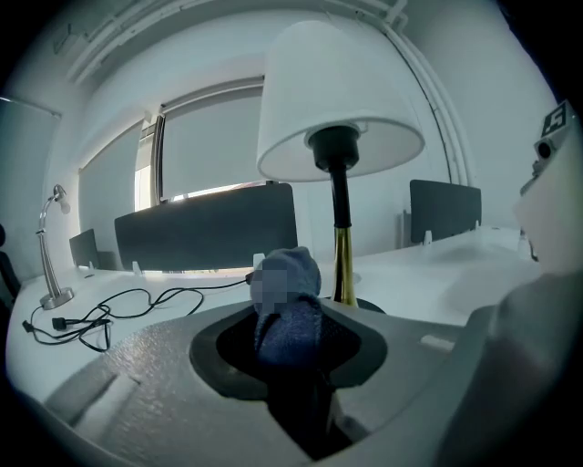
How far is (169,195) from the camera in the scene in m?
0.662

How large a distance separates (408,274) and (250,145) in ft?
2.801

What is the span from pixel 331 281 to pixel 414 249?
1.319 ft

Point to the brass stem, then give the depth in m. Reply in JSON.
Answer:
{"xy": [342, 265], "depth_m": 0.134}

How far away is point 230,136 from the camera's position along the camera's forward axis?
639 millimetres

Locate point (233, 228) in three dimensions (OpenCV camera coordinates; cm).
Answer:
(-16.9, -1.1, 38.8)

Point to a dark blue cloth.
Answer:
[287,306]

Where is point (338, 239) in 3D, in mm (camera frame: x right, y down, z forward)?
(48, 7, 133)

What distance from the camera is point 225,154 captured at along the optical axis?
0.652 m

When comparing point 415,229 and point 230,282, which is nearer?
point 230,282

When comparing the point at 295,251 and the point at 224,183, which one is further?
the point at 224,183

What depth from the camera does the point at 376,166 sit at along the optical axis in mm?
147

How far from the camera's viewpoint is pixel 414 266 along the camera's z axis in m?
0.301

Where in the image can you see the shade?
[337, 100]

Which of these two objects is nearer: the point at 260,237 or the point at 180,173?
the point at 260,237

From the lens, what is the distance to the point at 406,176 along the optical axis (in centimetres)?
52.1

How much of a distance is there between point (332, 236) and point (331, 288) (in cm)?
26.8

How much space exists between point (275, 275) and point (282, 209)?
12.16 inches

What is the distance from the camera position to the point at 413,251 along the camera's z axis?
1.351ft

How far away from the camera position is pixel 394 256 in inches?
15.62
